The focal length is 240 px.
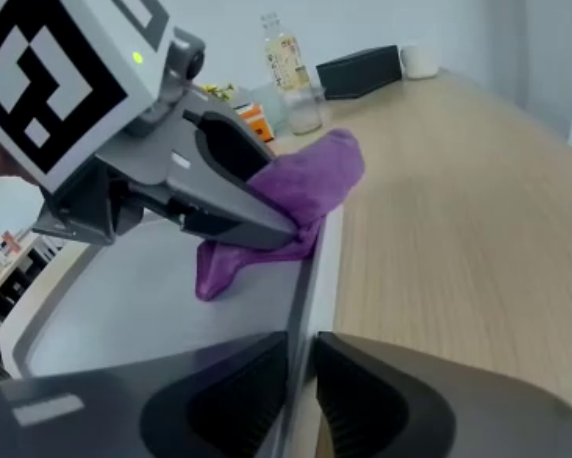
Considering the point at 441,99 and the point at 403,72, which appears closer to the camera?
the point at 441,99

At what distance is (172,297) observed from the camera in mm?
168

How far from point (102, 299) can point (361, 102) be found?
1.838ft

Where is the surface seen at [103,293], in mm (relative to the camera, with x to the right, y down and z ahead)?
(-179, 63, 200)

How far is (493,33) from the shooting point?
0.424 metres

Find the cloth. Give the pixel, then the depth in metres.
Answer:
[296, 185], 0.148 metres

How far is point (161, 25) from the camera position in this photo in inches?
3.05

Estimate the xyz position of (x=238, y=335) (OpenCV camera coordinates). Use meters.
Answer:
(-0.030, 0.065, 0.139)

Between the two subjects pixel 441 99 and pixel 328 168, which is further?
pixel 441 99

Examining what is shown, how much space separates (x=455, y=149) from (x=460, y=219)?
121 mm

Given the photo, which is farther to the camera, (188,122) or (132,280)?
(132,280)

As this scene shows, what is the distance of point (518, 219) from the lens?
0.125 m

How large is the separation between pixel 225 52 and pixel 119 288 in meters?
0.882

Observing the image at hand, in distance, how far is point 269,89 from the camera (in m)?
0.526

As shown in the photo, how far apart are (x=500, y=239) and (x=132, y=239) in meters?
0.355

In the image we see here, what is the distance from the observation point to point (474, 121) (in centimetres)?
24.9

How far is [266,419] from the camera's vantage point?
0.087m

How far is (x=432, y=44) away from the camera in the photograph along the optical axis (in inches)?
17.58
